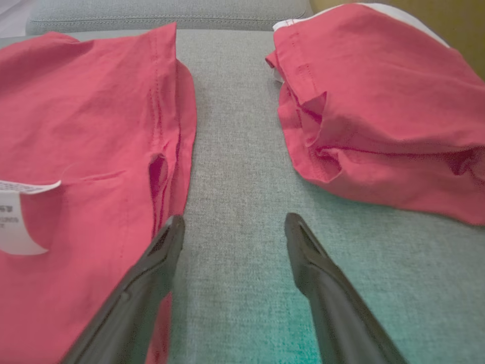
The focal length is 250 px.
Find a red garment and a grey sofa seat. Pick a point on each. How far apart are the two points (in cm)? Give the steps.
Red garment: pixel (404, 135), depth ~ 12.0 cm
Grey sofa seat: pixel (60, 15), depth ~ 41.2 cm
Gap across the image ~ 47.6 cm
Depth gap = 41.2 - 12.0 = 29.2 cm
Straight-line distance = sqrt(gap across the image**2 + depth gap**2) = sqrt(47.6**2 + 29.2**2) = 55.8 cm
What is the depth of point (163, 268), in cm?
8.2
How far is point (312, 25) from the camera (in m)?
0.178
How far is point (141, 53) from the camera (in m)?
0.154
